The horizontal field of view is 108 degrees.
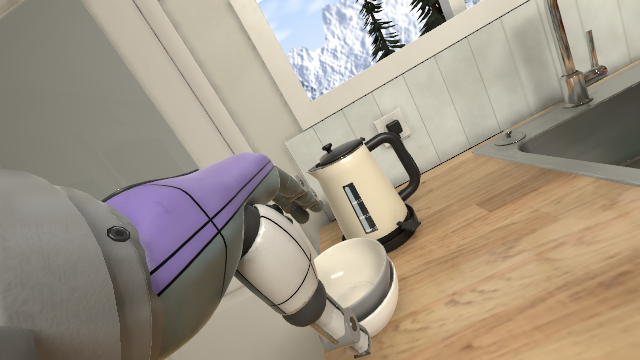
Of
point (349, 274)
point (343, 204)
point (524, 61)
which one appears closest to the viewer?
point (349, 274)

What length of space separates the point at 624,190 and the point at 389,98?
47.8 cm

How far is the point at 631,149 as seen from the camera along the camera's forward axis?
1.893ft

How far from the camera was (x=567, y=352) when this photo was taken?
0.217 meters

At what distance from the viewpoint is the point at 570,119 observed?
1.858ft

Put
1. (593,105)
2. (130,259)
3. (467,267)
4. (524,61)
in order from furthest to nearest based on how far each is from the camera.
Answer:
(524,61) > (593,105) > (467,267) > (130,259)

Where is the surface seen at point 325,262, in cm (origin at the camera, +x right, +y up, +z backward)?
(1.0, -14.5, -41.3)

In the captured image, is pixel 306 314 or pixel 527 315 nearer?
pixel 306 314

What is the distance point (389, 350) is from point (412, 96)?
0.611 meters

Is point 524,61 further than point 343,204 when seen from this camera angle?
Yes

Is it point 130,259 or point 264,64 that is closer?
point 130,259

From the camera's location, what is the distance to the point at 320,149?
69.8cm

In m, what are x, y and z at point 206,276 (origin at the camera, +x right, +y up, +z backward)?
(-0.030, -0.025, -0.061)

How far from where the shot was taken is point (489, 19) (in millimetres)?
621

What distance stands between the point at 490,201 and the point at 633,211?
0.554 feet

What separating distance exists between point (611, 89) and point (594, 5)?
0.791 ft

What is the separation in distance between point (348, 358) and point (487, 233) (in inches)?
11.49

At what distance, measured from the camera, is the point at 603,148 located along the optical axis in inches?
22.74

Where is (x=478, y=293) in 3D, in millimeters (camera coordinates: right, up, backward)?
(208, -149, -307)

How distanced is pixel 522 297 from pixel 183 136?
0.814m

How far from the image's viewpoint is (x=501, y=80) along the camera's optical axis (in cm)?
66.1

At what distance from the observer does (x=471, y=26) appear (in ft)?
2.047

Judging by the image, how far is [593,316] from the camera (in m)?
0.230
